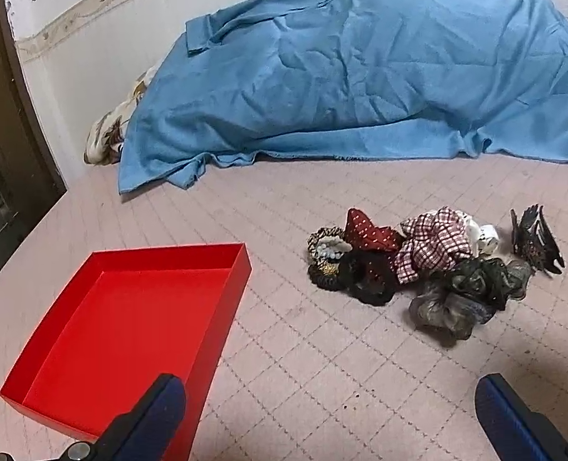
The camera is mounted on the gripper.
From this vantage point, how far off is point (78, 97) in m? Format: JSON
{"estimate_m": 1.028}
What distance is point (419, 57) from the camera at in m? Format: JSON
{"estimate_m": 0.519}
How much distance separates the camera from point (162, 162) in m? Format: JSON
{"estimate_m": 0.686}
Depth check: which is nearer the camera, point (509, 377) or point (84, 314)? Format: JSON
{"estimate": "point (509, 377)"}
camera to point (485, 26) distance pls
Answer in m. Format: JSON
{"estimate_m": 0.467}
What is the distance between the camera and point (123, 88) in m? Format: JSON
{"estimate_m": 0.995}
